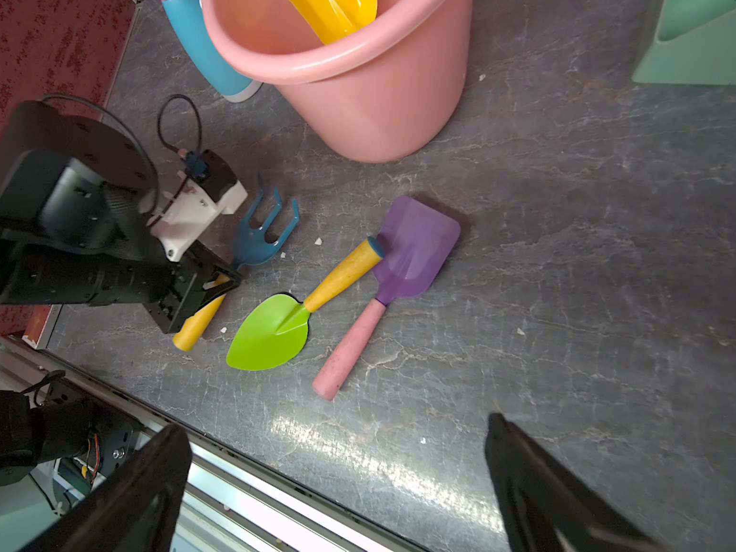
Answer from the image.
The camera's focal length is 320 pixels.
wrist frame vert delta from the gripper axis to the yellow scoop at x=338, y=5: up 16 cm
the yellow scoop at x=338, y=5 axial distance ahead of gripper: 33 cm
